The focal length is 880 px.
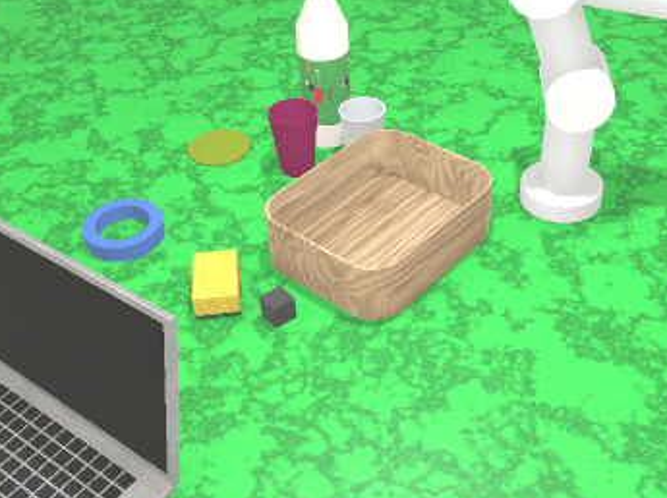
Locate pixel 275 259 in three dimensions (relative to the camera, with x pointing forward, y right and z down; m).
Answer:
(1.141, -0.075, 0.014)

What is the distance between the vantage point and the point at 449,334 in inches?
41.23

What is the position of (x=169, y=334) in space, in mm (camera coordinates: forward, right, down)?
(797, -149, 78)

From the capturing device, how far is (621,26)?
63.44 inches

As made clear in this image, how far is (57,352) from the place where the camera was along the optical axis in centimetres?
93.4

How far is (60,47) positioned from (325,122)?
639mm

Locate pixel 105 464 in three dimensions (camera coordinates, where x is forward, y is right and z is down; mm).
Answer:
(914, -237, 224)

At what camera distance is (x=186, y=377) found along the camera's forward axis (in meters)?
1.017

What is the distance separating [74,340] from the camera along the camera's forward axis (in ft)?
2.961

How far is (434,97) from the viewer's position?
1457 millimetres

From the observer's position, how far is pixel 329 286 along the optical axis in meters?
1.081

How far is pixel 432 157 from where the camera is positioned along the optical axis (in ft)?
3.995

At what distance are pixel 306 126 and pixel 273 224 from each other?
207 millimetres

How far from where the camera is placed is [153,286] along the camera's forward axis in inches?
44.81
